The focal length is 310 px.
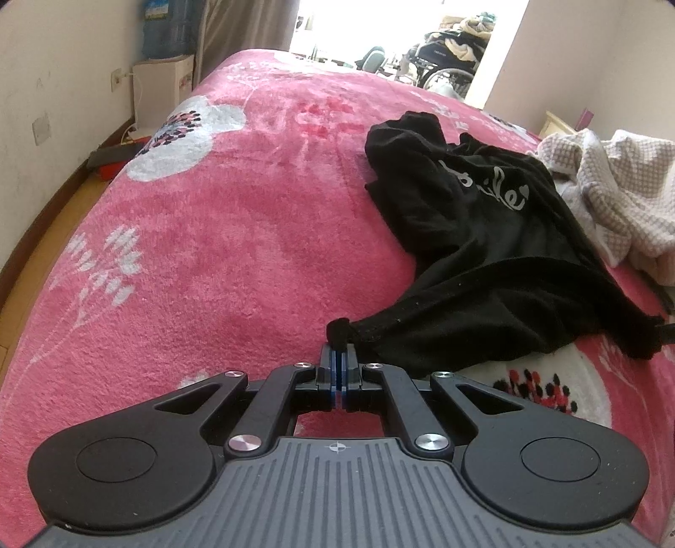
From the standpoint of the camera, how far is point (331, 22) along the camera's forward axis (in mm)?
1846

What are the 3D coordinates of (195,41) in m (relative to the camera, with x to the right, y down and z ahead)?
(-0.668, -1.104, 1.048)

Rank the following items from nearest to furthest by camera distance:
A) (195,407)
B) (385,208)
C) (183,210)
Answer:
1. (195,407)
2. (183,210)
3. (385,208)

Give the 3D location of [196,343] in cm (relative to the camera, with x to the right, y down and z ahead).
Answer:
(-8.1, 3.7, 16.4)

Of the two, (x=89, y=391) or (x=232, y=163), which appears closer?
(x=89, y=391)

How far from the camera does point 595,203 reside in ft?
1.315

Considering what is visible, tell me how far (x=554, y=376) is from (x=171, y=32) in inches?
64.08

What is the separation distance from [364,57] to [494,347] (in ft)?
8.148

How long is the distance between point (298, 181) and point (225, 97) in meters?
0.264

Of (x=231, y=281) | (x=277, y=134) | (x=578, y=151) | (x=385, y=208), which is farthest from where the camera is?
(x=578, y=151)

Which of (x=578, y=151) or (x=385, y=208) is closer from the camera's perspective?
(x=385, y=208)

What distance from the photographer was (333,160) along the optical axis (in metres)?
0.327

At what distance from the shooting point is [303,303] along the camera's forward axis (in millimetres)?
200

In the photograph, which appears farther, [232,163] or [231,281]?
[232,163]

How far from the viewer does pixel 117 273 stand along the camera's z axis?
183 mm

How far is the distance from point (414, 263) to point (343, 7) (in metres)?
2.563

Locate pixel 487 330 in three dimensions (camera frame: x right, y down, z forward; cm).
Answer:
(9.7, 3.4, 18.8)

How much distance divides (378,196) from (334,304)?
0.128 meters

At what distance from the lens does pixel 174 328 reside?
0.547 feet

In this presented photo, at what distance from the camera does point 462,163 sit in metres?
0.372

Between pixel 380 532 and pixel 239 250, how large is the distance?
203mm

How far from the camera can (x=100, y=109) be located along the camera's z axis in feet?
2.794

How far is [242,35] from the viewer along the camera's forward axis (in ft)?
3.716
